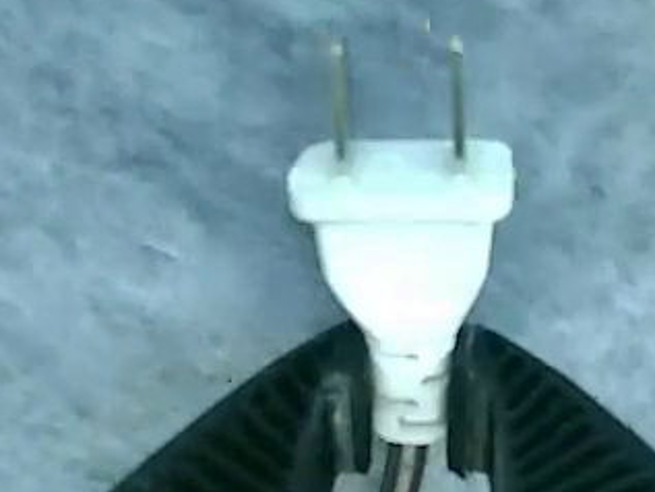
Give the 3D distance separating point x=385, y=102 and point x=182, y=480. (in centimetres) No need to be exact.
5 cm

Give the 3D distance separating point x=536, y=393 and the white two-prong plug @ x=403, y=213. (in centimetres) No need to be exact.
3 cm

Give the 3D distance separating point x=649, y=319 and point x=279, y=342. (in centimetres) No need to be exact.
5 cm

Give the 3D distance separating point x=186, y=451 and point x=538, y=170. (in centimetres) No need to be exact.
5 cm

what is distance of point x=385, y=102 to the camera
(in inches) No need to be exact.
4 in

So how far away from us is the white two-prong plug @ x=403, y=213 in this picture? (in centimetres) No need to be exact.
10 cm

